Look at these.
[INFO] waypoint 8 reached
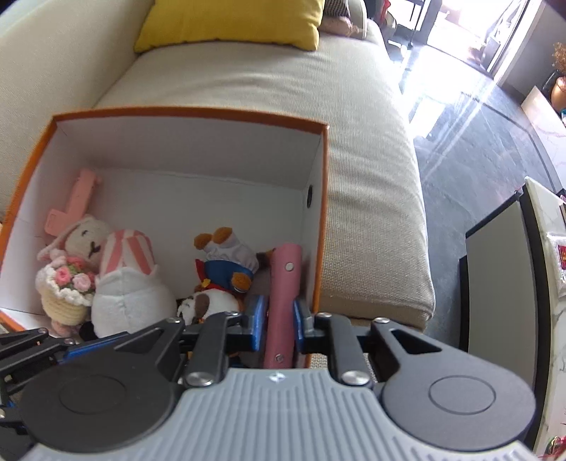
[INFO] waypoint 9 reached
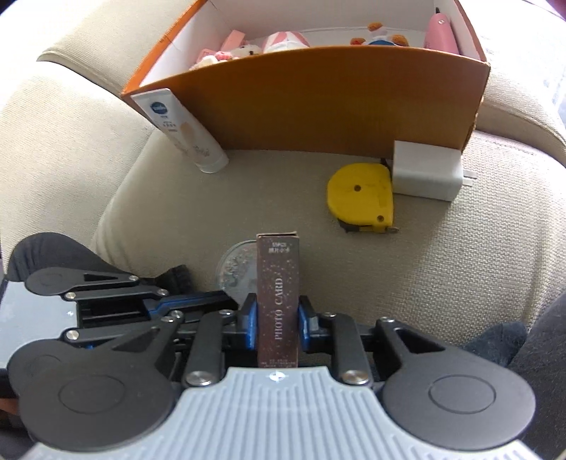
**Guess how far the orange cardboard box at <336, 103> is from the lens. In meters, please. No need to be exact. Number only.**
0.15

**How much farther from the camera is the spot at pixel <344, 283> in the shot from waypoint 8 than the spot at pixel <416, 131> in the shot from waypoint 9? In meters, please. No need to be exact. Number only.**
0.12

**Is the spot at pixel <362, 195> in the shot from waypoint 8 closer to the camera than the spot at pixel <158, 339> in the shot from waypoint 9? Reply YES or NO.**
NO.

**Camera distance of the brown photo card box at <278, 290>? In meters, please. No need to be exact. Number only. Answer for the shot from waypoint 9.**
0.11

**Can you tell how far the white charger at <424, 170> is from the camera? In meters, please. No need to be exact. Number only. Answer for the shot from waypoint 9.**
0.16

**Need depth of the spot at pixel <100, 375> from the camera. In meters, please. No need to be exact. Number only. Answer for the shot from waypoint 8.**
0.05

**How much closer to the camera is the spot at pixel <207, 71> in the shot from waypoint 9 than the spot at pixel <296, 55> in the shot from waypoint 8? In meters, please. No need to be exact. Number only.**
0.26

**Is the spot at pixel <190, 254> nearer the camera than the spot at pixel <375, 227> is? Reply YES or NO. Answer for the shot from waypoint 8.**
YES.

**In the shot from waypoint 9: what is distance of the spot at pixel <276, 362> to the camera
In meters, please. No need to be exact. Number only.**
0.11

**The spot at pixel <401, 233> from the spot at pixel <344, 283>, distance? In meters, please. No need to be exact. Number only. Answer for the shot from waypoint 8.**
0.10

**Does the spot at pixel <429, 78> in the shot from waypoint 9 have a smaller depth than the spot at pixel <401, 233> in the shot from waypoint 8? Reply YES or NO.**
YES.

